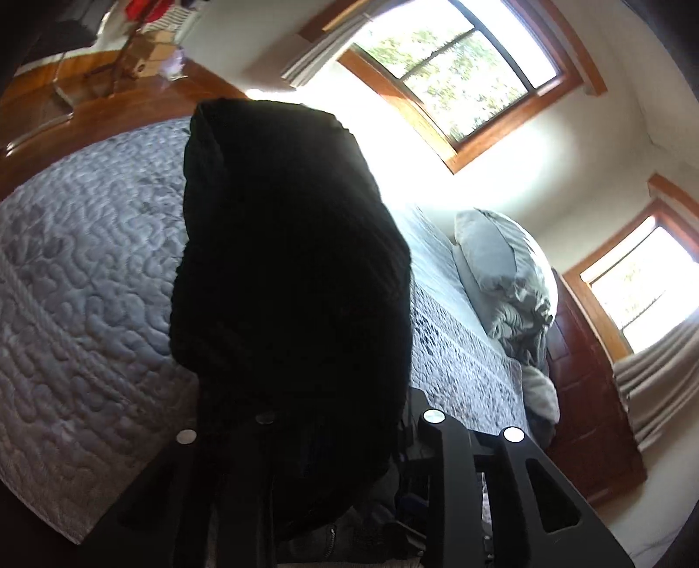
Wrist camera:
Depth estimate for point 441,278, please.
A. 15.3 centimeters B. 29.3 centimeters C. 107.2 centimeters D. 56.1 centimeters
C
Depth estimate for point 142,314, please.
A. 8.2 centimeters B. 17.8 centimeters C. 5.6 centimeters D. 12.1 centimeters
B
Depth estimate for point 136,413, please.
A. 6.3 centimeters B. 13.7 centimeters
B
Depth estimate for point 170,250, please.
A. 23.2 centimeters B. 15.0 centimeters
A
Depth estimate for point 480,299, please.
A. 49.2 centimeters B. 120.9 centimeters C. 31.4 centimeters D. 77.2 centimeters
B
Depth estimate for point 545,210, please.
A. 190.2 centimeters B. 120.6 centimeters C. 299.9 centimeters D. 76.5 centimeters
A
